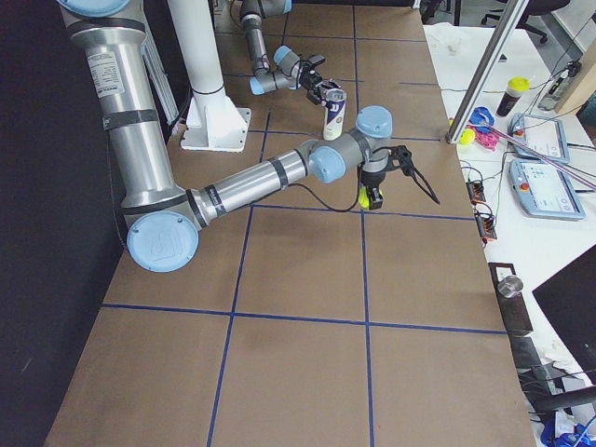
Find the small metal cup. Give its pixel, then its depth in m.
(510, 286), 1.085 m
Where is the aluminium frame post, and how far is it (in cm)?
(509, 15), 102.1 cm
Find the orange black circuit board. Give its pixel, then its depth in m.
(475, 188), 1.379 m
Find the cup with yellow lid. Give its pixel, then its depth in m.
(516, 86), 1.561 m
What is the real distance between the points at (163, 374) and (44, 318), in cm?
35.6
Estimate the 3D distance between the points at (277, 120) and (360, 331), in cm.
96.7
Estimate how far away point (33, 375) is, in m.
0.911
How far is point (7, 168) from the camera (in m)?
0.747
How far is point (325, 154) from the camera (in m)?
1.403
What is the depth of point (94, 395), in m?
0.899
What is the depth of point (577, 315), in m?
0.861
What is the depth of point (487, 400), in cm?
89.0
